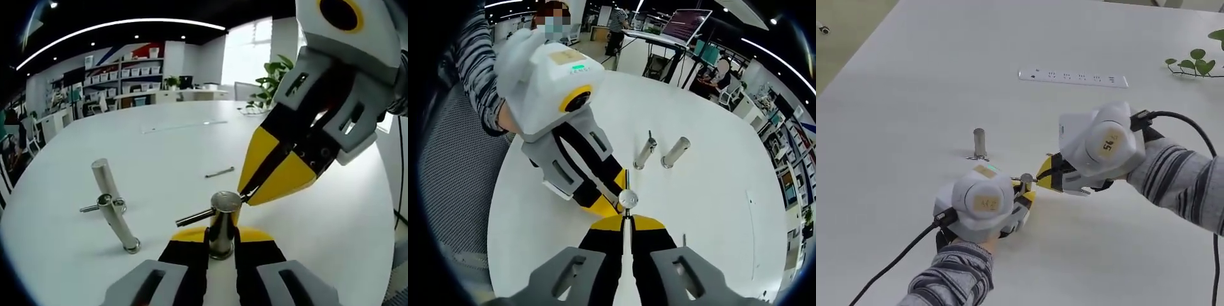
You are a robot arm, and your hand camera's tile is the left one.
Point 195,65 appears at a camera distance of 16.5 ft.
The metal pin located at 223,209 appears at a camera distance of 0.3 ft.
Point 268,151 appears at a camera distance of 0.3 ft.
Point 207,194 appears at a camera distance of 0.6 ft.
